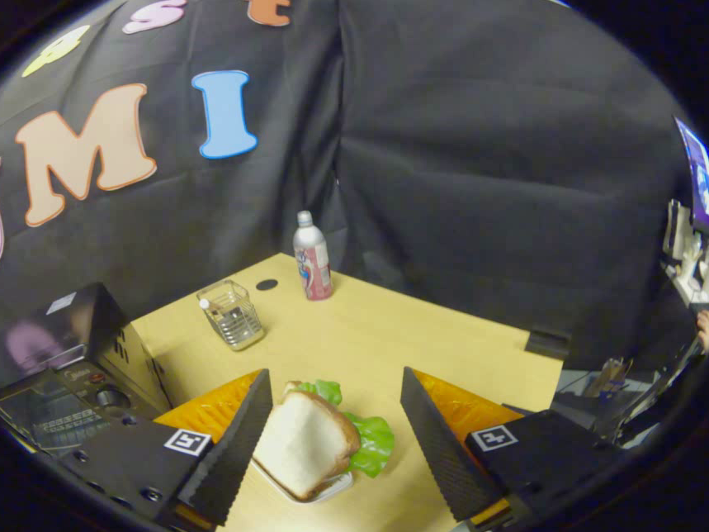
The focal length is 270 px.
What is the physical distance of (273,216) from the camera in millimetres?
788

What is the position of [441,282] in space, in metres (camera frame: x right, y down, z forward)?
(0.299, 0.066, 0.899)

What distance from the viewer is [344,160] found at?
0.930 metres

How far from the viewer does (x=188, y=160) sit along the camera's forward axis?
54.0 centimetres

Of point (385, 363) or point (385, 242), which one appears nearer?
point (385, 363)

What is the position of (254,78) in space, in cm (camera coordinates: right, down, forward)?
(-28.0, -63.2, 56.3)

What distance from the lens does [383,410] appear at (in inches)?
11.09

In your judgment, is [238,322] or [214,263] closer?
[238,322]

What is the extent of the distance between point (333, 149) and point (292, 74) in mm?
356

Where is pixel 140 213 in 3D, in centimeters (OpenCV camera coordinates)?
(-50.7, -14.6, 48.7)

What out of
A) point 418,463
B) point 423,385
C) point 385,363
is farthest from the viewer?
point 385,363

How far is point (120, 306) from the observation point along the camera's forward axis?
1.616 feet

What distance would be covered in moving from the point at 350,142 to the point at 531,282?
0.804 metres

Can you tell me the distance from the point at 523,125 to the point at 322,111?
2.139 ft

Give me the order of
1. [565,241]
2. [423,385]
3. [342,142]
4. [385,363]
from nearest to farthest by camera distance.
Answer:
[423,385] → [385,363] → [565,241] → [342,142]

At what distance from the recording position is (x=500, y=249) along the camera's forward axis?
711mm

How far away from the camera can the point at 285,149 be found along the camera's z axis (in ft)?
2.411

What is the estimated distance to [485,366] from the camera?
32.9 centimetres

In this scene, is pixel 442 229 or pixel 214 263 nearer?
pixel 214 263

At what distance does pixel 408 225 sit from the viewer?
2.910 ft

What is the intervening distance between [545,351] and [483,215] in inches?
20.07

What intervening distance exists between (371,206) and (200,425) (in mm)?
939

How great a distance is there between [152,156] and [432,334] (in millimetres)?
742
